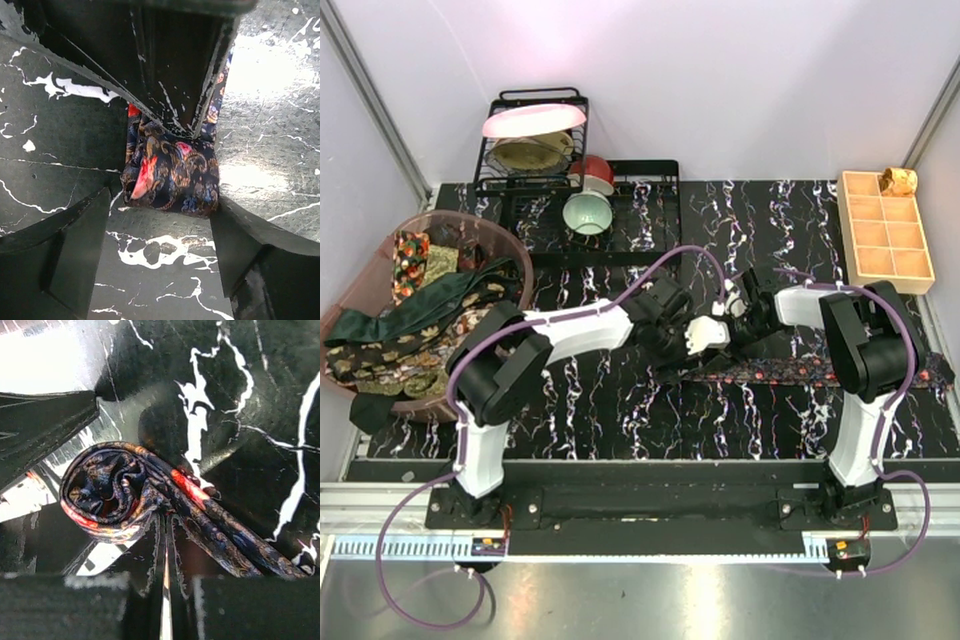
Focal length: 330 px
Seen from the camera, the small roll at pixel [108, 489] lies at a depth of 139 mm.
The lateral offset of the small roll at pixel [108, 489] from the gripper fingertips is 24 mm left.
